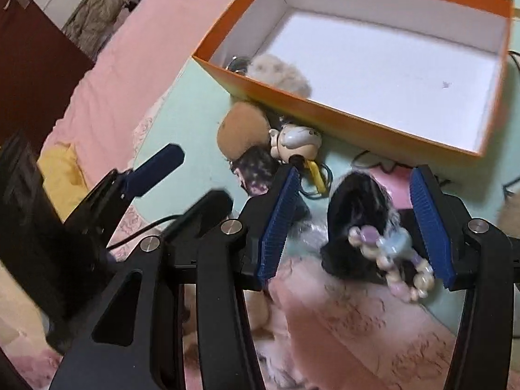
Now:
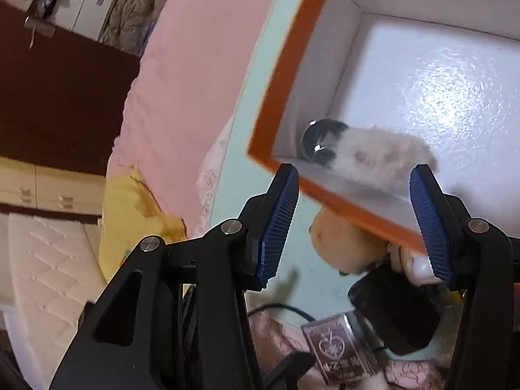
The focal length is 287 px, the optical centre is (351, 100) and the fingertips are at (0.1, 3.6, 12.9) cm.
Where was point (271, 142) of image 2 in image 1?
[209, 56]
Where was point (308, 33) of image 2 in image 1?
[247, 5]
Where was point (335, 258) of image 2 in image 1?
[229, 143]
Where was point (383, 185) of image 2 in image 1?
[270, 83]
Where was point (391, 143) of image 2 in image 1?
[280, 60]
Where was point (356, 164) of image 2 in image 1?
[257, 71]
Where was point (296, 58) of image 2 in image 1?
[238, 14]
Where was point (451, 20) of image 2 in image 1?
[348, 14]
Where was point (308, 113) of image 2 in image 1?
[235, 52]
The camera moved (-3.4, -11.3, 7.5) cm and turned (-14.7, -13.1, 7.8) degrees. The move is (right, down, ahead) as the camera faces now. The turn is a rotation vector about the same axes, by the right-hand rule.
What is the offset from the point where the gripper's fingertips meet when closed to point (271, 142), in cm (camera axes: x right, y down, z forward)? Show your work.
In image 1: (209, 56)
Lens distortion: large, but it has little effect on this depth
Corrected for the turn = (209, 56) rotated by (14.7, 13.1, -7.8) degrees = (268, -1)
Parallax in y = -1 − 142 = -143 px
Pixels from centre = -1 − 100 = -101 px
Depth = (focal length × move down − pixels from centre × move ahead) / parallax = (287 × (-11.3) − (-101) × 7.5) / (-143) = (-3243.1 − (-757.5)) / (-143) = -2485.6 / (-143) = 17.4 cm
Right of the camera ≈ -5.0 cm
Down from the camera ≈ 2.6 cm
From the fingertips = (right, down, depth) − fingertips = (-5.0, 2.6, 17.4) − (0.1, 3.6, 12.9) = (-5.1, -1.0, 4.5) cm
Is that point where the fingertips would close? no
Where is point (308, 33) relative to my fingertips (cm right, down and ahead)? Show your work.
In image 1: (247, 5)
Lens distortion: too large to triangulate
Estimated depth ≈ 17.7 cm
Right of the camera = (x − centre x) × depth / focal length = (308 − 351) × 17.7 / 287 = -2.7 cm
Down from the camera = (y − centre y) × depth / focal length = (33 − 100) × 17.7 / 287 = -4.1 cm
From the fingertips = (right, down, depth) − fingertips = (-2.7, -4.1, 17.7) − (0.1, 3.6, 12.9) = (-2.8, -7.7, 4.8) cm
Is that point where the fingertips would close? no
